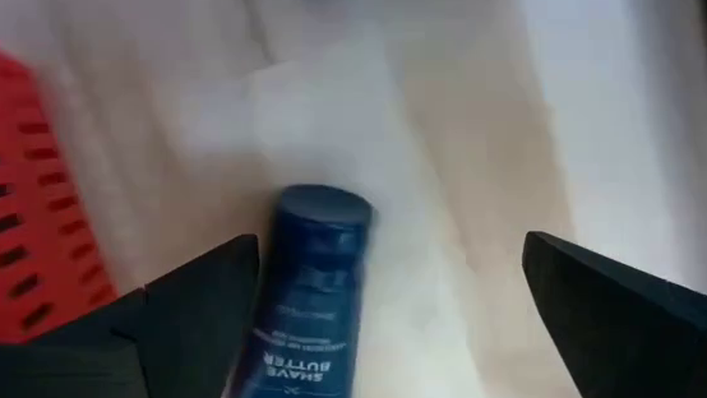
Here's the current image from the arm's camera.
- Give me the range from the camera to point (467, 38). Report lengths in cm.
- 12.0cm
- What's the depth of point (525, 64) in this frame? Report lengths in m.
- 0.122m
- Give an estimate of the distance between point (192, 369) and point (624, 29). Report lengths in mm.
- 144mm
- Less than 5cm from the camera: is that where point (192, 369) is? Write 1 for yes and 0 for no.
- 0
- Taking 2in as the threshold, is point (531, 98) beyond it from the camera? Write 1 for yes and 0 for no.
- 1
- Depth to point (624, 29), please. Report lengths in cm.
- 12.0cm
